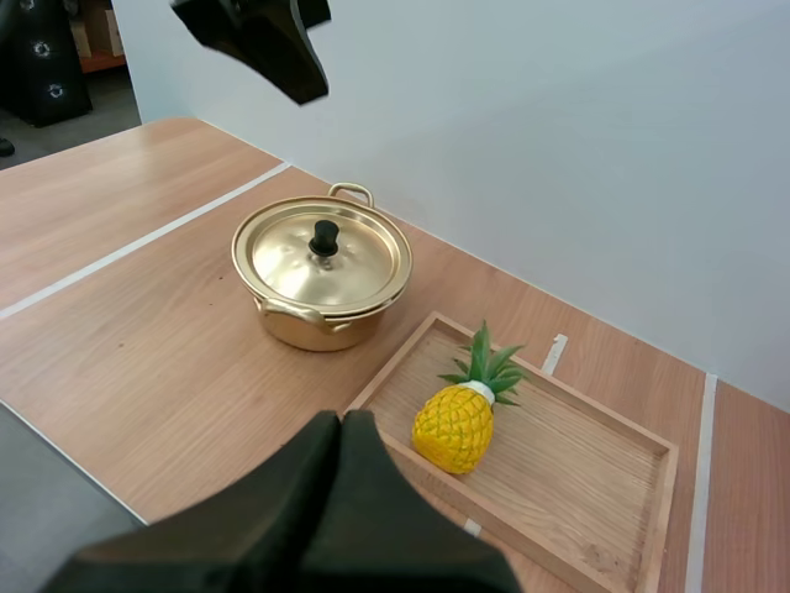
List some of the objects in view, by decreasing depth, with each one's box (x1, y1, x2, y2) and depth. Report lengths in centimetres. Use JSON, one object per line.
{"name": "gold pot with lid", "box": [232, 183, 412, 351], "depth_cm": 43.0}
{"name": "wooden tray", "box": [349, 313, 678, 593], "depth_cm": 39.9}
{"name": "yellow toy pineapple", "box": [412, 321, 523, 474], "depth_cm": 35.2}

